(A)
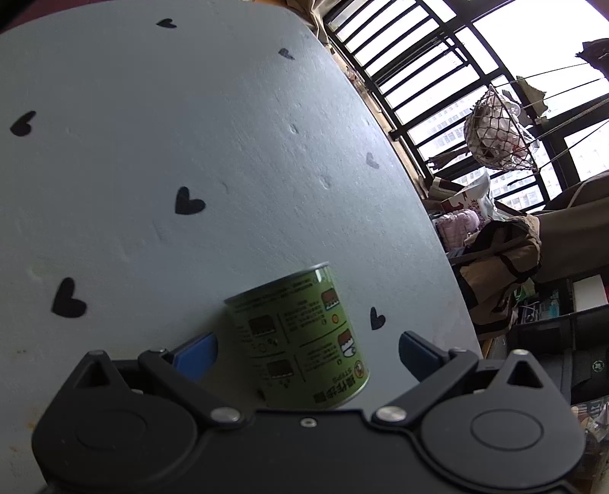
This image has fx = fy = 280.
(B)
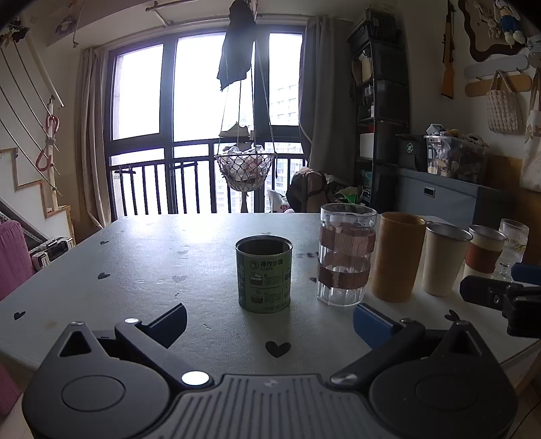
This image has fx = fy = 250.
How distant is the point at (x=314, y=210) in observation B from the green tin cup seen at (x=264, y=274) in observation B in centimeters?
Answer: ~96.8 cm
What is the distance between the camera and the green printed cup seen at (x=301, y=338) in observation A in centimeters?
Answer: ~15.3 cm
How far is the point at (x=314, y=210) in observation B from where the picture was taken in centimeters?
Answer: ~121.6 cm
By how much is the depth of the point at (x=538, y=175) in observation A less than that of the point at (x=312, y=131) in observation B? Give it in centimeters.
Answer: 67.1 cm
